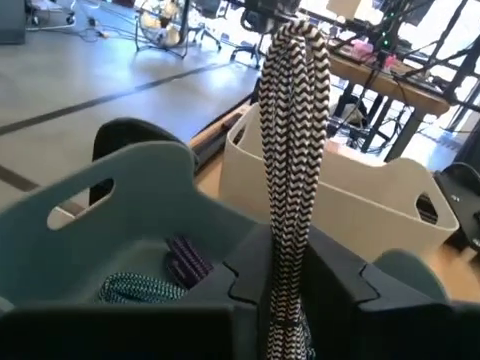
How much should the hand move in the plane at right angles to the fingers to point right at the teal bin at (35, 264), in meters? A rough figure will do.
0.12 m to the left and 0.04 m down, then it's aligned.
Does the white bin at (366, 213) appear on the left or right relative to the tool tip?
Pretty sure it's right.
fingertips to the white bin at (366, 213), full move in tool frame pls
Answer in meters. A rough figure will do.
Measured from the fingertips in gripper coordinates, the white bin at (366, 213) lies 0.07 m to the right, 0.04 m down and 0.11 m forward.
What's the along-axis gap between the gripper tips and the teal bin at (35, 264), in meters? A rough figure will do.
Estimated 0.04 m.
